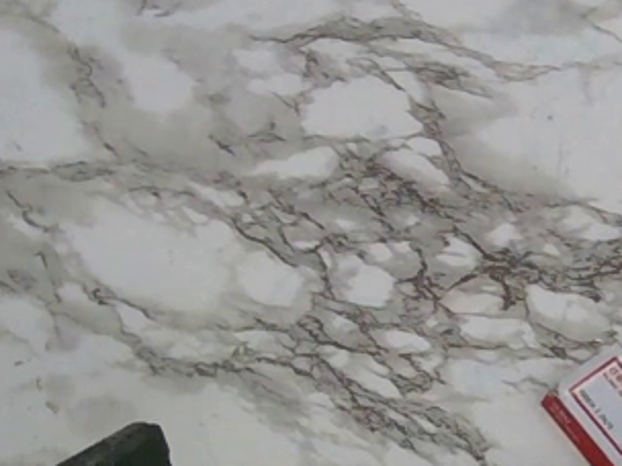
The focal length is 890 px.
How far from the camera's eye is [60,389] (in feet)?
1.272

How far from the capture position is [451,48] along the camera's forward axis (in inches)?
18.46

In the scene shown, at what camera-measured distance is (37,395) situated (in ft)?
1.270

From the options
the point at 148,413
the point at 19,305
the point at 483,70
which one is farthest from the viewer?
the point at 483,70

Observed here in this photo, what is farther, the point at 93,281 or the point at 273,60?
the point at 273,60

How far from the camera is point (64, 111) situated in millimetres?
461

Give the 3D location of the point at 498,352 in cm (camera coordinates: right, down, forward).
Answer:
(8.3, 5.3, 38.1)

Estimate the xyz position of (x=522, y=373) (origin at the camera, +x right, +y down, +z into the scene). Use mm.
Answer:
(93, 61, 375)

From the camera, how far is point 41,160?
44.8 centimetres

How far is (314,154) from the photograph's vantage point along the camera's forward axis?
44.1cm

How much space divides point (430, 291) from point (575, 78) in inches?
5.76

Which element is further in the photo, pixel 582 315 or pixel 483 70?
pixel 483 70

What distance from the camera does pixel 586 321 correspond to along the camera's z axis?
0.386 meters

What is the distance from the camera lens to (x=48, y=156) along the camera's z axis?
449 millimetres

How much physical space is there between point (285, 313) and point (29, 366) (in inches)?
4.33

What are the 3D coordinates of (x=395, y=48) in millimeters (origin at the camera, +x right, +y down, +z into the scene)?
(46, -95, 471)

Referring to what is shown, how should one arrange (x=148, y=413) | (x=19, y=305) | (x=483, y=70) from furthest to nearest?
(x=483, y=70) > (x=19, y=305) > (x=148, y=413)

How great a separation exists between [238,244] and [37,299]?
0.296 feet

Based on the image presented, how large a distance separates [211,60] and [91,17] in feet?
0.225

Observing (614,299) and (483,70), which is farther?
(483,70)

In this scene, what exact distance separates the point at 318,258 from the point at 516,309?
93mm

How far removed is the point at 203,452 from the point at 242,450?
0.052 ft

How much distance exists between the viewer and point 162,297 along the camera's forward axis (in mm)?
406
